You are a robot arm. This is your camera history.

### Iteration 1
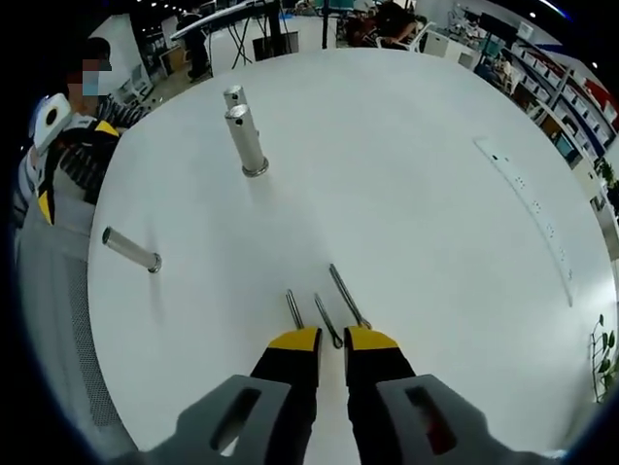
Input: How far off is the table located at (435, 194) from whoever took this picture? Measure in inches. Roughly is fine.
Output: 6
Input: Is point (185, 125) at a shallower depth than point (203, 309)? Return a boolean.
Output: false
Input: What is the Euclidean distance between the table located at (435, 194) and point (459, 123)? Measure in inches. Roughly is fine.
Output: 7
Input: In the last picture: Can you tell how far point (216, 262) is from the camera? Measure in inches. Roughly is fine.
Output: 6
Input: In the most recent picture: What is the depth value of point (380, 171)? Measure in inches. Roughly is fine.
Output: 7

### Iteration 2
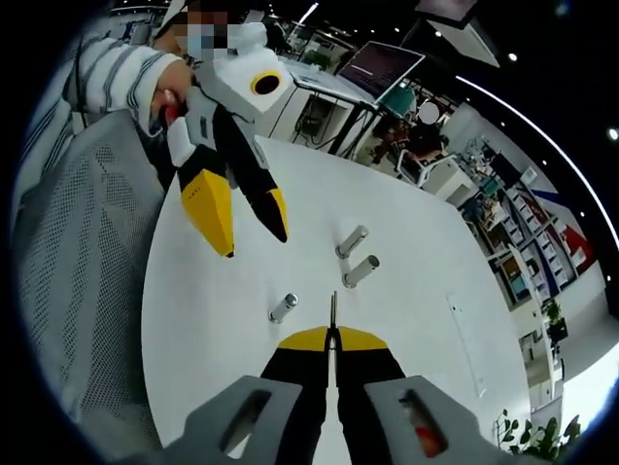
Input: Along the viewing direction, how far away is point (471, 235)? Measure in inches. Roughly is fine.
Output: 31
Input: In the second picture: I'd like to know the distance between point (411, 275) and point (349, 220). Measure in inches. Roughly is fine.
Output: 7
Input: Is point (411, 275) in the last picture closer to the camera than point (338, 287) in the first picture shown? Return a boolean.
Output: false

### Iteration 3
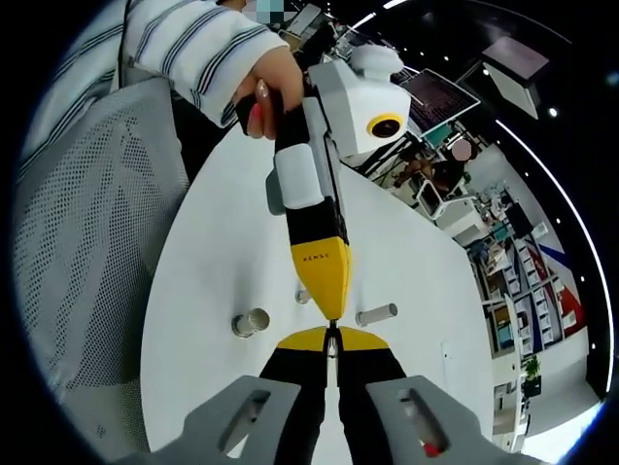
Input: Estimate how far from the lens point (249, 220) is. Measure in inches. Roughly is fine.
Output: 11
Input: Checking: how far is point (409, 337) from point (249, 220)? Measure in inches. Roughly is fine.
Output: 14
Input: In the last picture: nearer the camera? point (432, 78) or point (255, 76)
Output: point (255, 76)
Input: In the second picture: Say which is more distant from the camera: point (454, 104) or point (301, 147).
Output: point (454, 104)
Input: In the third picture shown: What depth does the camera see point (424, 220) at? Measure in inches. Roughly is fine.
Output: 27
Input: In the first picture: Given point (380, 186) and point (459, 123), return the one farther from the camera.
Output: point (459, 123)
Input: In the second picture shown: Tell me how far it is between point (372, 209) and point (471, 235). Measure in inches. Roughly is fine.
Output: 28
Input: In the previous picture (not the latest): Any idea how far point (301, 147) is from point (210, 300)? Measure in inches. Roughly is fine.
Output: 18
